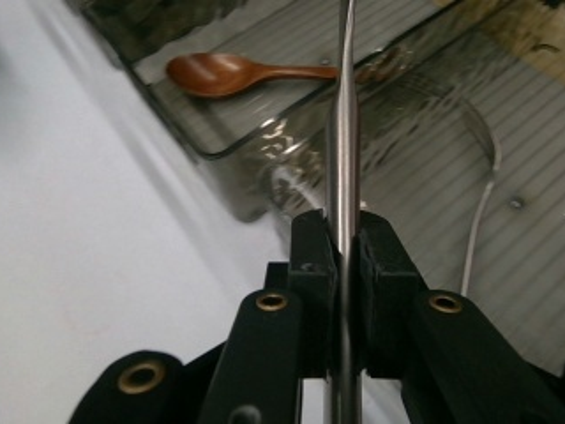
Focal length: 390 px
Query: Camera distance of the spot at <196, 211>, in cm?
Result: 25.2 cm.
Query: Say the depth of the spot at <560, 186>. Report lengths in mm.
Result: 230 mm.
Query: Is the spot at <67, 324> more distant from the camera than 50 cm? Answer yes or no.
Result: No.
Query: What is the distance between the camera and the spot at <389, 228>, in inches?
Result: 3.6 in.
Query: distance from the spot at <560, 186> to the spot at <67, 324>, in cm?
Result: 31.0 cm.
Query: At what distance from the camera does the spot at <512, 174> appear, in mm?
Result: 237 mm.
